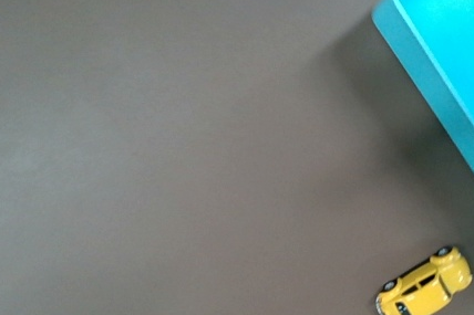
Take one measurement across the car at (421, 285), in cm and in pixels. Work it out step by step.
Real size ≈ 5.2 cm
Edges: (411, 269), (438, 311)
Apparent size = √((438 − 411)² + (311 − 269)²) = 50 px
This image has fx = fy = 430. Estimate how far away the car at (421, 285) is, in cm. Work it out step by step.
Distance = focal length × real size ÷ apparent size = 430 × 5.2 ÷ 50 = 44.7 cm
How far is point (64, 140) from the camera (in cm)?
40.6
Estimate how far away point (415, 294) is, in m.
0.452
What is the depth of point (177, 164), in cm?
42.1
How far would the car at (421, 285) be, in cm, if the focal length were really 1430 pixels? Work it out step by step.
Distance = focal length × real size ÷ apparent size = 1430 × 5.2 ÷ 50 = 148.7 cm
